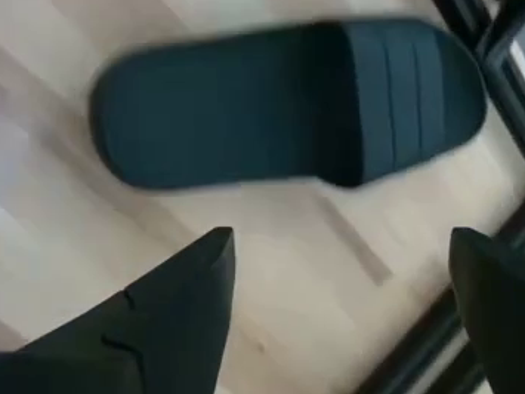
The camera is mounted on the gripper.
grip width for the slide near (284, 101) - 3 inches
